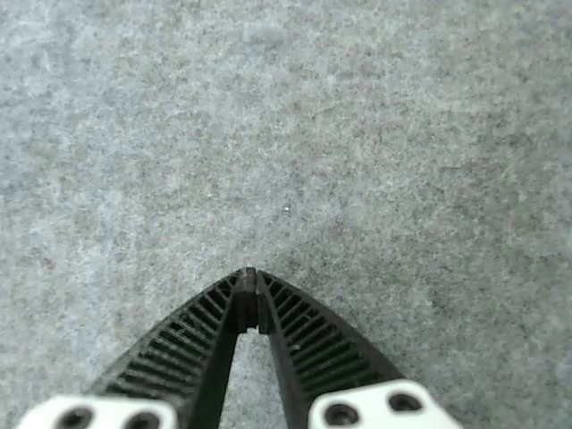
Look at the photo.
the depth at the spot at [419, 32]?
~135 mm.
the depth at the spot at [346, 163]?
~134 mm.
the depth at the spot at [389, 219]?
~131 mm.
